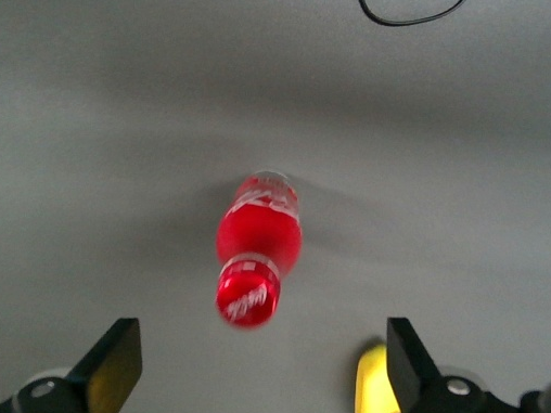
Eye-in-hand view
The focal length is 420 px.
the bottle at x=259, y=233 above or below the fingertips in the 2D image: above
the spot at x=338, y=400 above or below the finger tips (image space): below
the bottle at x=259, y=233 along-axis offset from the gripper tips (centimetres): 7.0
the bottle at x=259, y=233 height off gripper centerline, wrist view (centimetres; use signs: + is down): -1.7
